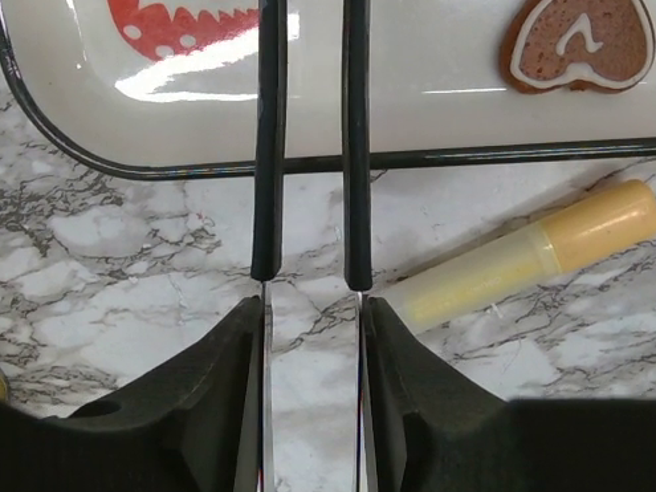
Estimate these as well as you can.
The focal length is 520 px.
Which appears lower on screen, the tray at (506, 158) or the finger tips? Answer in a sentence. In the image, the finger tips appear lower than the tray at (506, 158).
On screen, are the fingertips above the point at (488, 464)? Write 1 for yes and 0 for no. 1.
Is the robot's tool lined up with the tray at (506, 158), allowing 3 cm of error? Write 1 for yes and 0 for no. 0
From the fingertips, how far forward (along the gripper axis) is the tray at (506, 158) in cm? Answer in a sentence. Only counting the approach direction, the tray at (506, 158) is forward of the fingertip plane by 5.6 cm.
